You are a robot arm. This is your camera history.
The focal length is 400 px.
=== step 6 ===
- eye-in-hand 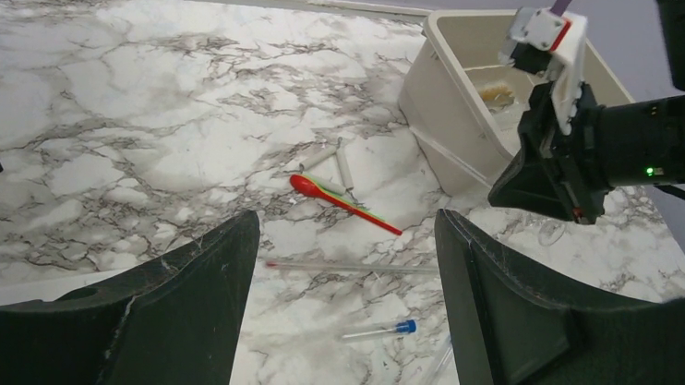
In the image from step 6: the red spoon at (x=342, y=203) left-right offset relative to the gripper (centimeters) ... left 2.2
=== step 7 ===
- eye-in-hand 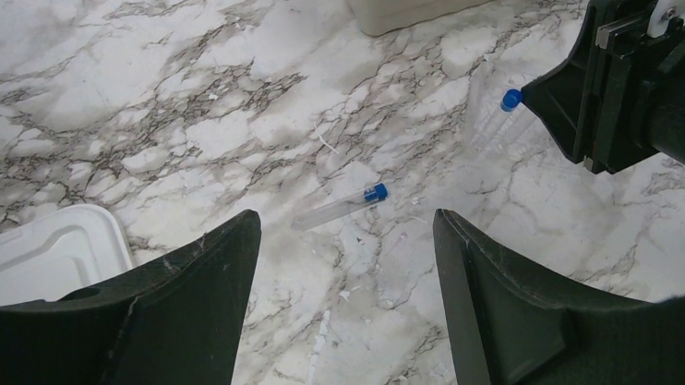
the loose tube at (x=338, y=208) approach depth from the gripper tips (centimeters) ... 11.6
